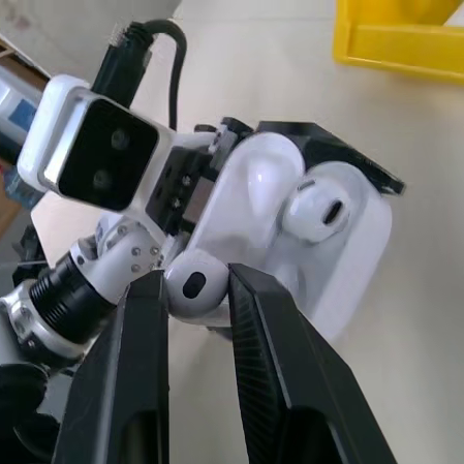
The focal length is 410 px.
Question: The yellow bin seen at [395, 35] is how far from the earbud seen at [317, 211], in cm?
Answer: About 21.1 cm apart.

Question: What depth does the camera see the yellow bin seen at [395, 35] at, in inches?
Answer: 10.1 in from the camera.

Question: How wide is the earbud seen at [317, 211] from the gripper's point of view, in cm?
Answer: Probably around 1.7 cm.

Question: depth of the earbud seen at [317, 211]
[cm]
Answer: That's 11.6 cm.

